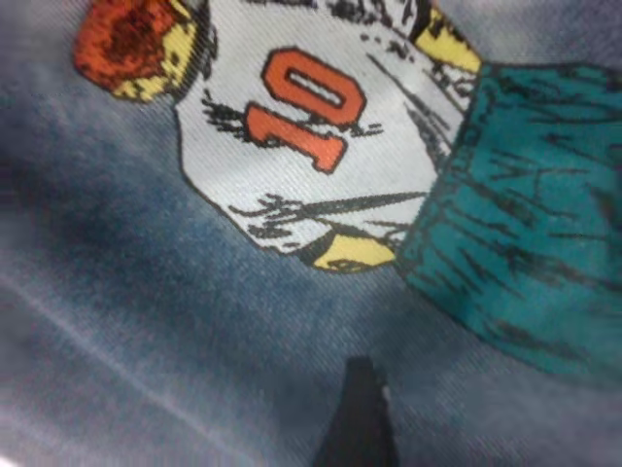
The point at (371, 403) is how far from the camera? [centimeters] 10.4 cm
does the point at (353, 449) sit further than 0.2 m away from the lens nope
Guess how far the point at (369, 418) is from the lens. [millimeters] 99 mm
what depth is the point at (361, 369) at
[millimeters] 117 mm
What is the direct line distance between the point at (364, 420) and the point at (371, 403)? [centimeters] 0.6 cm
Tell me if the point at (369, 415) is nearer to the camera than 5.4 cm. nope
